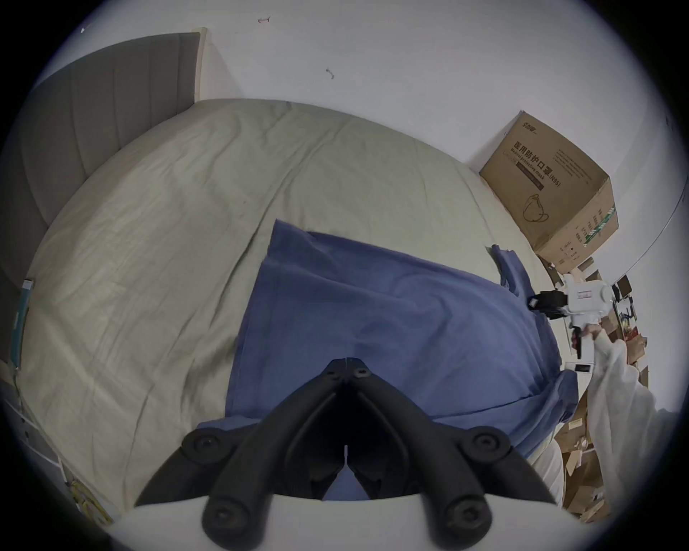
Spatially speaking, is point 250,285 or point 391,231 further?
point 391,231

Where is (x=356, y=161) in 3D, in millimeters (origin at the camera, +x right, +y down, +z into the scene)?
(27, -257, 411)

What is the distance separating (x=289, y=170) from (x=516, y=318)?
0.506m

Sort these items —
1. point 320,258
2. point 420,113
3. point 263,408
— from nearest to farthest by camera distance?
point 263,408, point 320,258, point 420,113

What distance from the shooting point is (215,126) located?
0.368m

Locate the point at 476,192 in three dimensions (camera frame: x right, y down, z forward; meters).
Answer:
(0.493, -0.317, 0.624)

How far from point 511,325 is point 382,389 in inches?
14.04

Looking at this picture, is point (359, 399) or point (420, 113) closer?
point (359, 399)

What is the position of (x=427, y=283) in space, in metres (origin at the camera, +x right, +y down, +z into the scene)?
(0.113, 0.010, 0.266)

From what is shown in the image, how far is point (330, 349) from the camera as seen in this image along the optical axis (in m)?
0.181

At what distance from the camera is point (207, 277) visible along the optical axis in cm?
18.0

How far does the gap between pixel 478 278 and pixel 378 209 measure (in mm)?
215

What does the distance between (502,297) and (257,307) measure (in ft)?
1.336

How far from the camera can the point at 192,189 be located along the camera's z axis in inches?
9.24

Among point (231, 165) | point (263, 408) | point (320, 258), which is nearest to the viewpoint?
point (263, 408)

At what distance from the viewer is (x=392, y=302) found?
0.231m

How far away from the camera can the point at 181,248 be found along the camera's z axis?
18.5 centimetres

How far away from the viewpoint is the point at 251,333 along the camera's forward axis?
0.167 meters

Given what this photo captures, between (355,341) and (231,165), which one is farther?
(231,165)

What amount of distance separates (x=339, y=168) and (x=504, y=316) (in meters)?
0.418

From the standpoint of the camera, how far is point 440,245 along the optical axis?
328 millimetres

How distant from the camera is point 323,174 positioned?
1.110 feet

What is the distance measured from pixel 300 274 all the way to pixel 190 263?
12.5 cm
